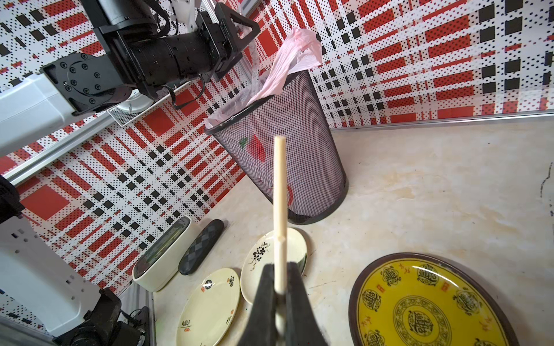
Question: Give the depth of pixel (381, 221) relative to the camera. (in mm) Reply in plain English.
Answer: Looking through the camera, pixel (381, 221) is about 347 millimeters away.

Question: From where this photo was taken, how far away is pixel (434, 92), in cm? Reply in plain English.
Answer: Along the camera's viewing axis, pixel (434, 92) is 46.0 centimeters out.

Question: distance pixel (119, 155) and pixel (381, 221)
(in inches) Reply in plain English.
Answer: The distance from pixel (119, 155) to pixel (381, 221) is 29.9 inches.

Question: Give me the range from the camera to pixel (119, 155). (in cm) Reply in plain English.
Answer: The camera sees pixel (119, 155) at a depth of 62.2 centimeters.

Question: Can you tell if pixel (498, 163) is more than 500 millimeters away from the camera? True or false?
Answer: False.

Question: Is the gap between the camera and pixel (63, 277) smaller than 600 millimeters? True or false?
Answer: True.

